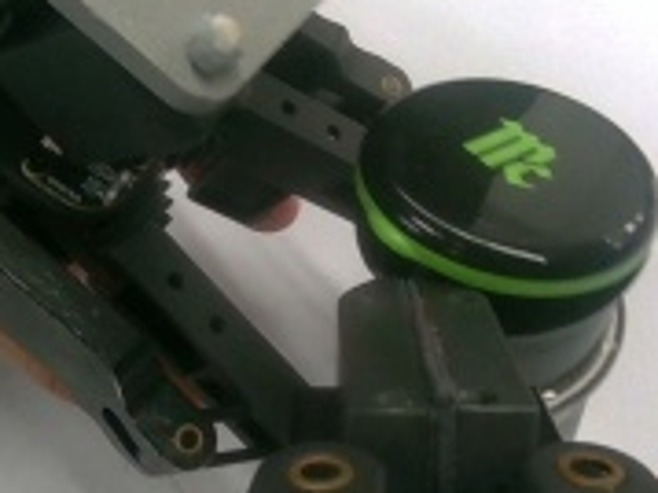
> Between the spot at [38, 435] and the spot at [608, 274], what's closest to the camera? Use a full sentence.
Of the spot at [38, 435] and the spot at [608, 274], the shallower in depth is the spot at [608, 274].
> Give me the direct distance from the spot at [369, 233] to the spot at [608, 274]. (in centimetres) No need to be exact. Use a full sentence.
The distance of the spot at [369, 233] from the spot at [608, 274] is about 3 cm.
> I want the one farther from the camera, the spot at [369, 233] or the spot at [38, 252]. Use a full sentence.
Ranking the spot at [369, 233] and the spot at [38, 252] by depth, the farther comes out as the spot at [38, 252].
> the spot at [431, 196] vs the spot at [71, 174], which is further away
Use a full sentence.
Of the spot at [431, 196] and the spot at [71, 174], the more remote from the camera is the spot at [71, 174].
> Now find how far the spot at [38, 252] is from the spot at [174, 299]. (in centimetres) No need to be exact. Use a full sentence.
As the crow flies, the spot at [174, 299] to the spot at [38, 252] is 2 cm.
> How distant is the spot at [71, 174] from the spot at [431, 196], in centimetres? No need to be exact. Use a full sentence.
From the spot at [431, 196] to the spot at [71, 174] it is 6 cm.
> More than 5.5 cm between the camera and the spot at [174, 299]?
Yes
